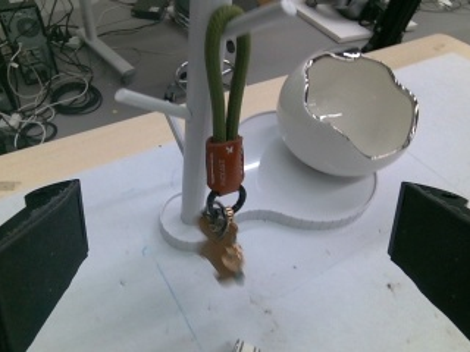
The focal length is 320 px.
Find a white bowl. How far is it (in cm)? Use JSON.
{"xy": [347, 109], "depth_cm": 35.7}
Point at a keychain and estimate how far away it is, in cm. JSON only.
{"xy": [219, 213], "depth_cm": 19.6}
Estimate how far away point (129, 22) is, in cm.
195.2
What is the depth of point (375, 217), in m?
0.325
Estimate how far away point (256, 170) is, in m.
0.338
